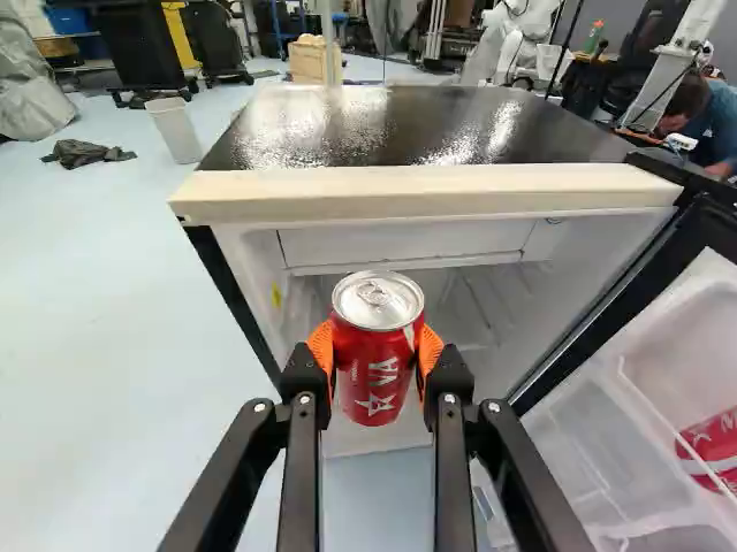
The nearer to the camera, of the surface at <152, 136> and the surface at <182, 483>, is the surface at <182, 483>.
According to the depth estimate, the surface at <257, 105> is 38.4 cm from the camera.
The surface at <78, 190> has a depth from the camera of 175.9 cm.
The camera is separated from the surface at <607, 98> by 203.5 cm.
